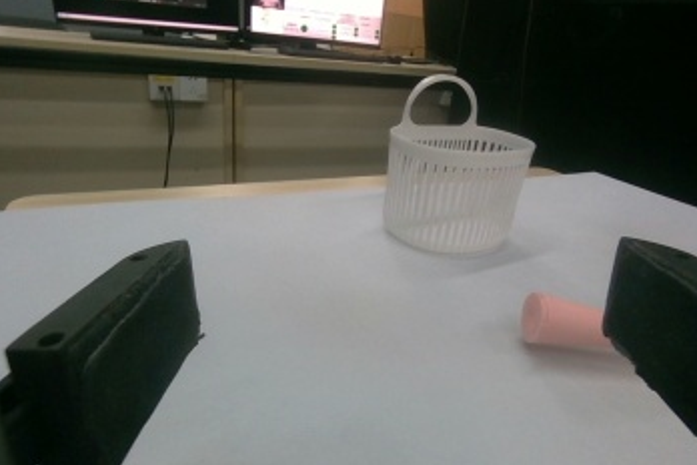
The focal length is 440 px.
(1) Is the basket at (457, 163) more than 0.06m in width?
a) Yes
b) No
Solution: a)
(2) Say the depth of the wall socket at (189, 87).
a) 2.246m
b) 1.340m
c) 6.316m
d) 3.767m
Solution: b)
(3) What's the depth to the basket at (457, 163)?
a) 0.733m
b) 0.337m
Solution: b)
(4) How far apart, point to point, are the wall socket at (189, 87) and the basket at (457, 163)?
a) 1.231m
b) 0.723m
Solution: a)
